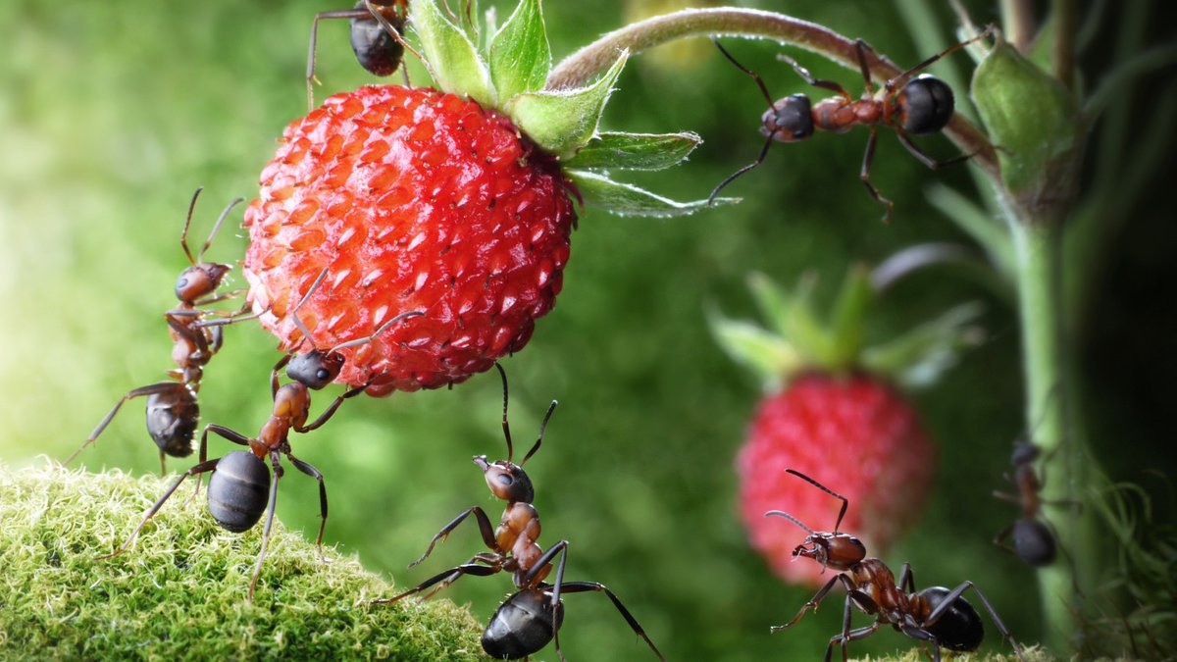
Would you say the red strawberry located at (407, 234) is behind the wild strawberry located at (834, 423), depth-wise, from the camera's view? Nope.
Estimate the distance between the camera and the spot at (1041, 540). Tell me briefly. The scene depth at the spot at (1041, 540) is 0.075 meters.
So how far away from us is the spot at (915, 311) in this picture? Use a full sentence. The spot at (915, 311) appears at a camera distance of 0.113 meters.
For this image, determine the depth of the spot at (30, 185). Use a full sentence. From the viewpoint of this photo, the spot at (30, 185) is 0.107 meters away.
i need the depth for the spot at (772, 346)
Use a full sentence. The camera sees the spot at (772, 346) at a depth of 0.097 meters.
